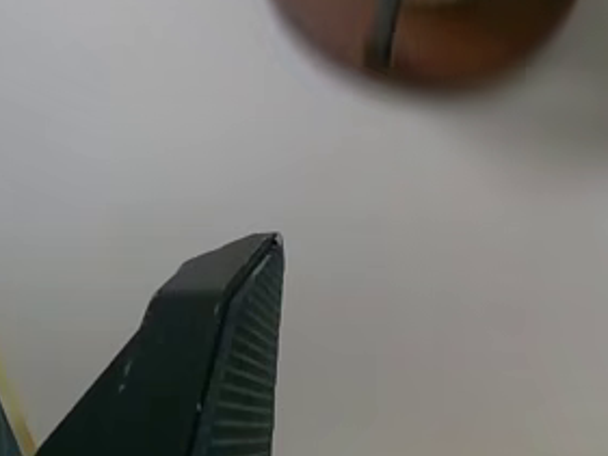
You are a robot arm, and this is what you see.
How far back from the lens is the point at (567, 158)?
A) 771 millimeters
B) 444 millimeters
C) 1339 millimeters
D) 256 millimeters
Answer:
D
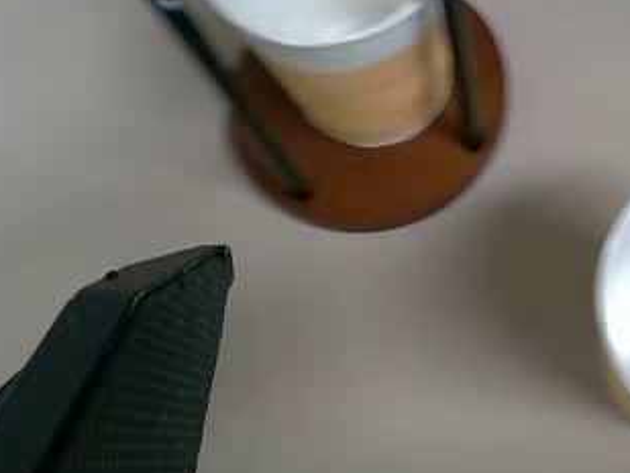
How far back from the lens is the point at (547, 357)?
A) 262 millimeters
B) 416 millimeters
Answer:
A
